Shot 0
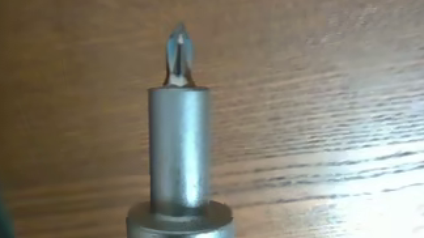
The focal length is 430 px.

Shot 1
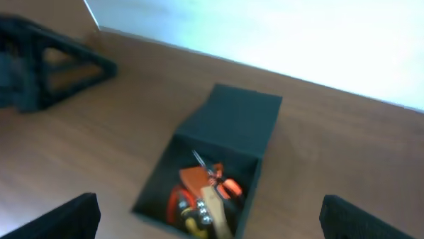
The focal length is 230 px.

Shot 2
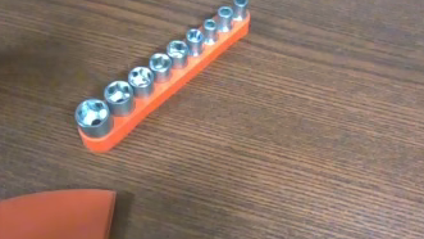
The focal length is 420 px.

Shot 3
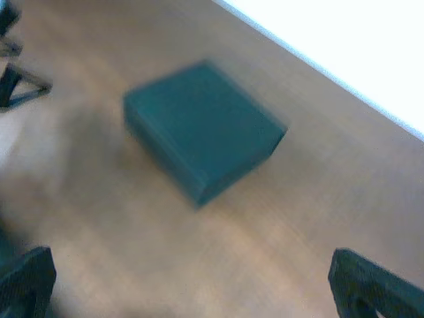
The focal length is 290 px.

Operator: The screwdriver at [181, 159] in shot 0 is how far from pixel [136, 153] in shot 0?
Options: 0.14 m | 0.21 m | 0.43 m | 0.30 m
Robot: 0.14 m
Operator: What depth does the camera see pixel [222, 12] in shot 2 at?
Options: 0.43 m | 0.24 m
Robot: 0.24 m
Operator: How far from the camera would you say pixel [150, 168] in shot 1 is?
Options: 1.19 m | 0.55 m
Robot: 0.55 m
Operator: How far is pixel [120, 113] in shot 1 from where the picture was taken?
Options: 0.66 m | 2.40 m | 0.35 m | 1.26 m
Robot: 0.66 m
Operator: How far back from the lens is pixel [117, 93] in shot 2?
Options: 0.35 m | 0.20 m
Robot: 0.20 m
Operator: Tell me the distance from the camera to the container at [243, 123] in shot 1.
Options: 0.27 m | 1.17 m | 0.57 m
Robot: 0.57 m
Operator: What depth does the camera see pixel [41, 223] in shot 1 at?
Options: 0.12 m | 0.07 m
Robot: 0.07 m
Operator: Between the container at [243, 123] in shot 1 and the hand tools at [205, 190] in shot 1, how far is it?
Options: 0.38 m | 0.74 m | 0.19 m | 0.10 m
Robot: 0.19 m
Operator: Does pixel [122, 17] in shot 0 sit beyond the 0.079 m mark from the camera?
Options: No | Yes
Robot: Yes
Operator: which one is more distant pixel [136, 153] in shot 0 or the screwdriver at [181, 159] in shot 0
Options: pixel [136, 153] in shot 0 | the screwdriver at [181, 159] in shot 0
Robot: pixel [136, 153] in shot 0
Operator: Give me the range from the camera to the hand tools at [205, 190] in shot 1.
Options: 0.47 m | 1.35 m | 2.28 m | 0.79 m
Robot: 0.47 m
